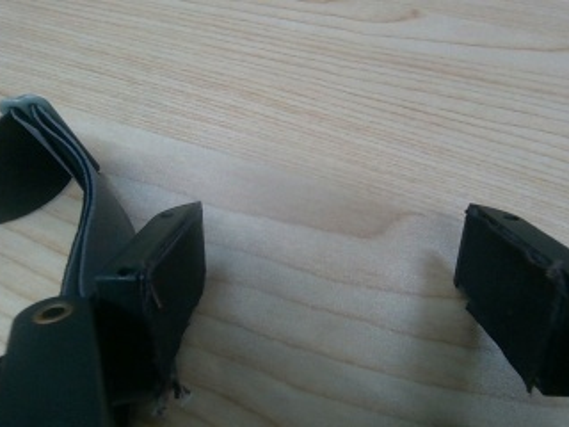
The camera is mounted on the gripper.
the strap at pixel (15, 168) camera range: 10.5 cm
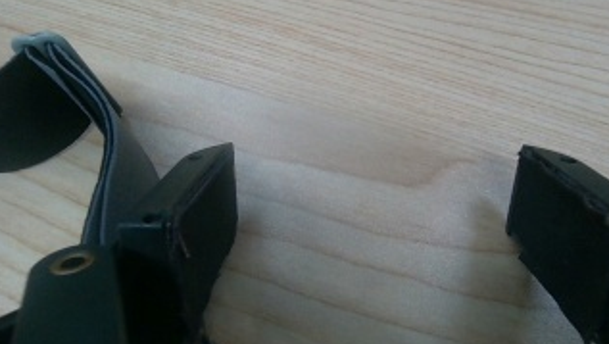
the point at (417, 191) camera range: 11.0 cm
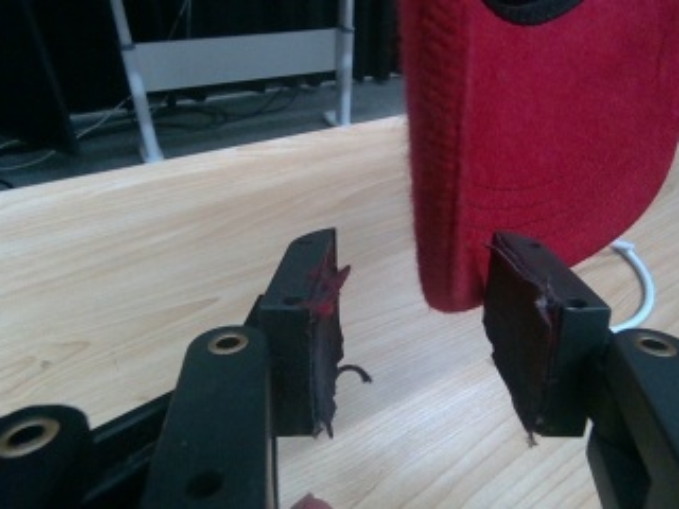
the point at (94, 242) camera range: 32.9 cm
